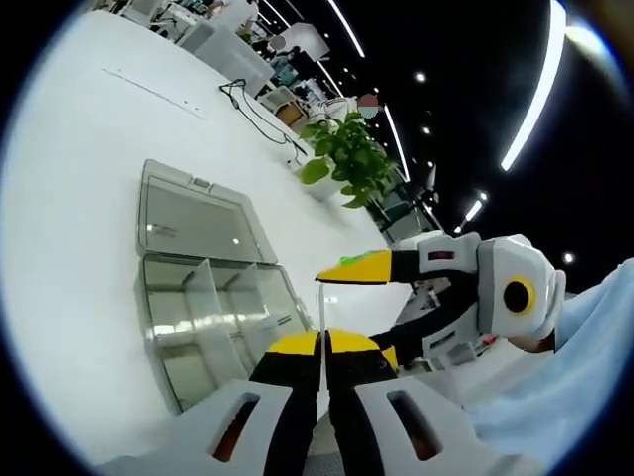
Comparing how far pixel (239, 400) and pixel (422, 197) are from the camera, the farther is pixel (422, 197).
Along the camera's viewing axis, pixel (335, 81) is 450.2cm out.
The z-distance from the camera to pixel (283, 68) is 271.7cm.
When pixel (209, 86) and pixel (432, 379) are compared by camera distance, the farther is pixel (209, 86).
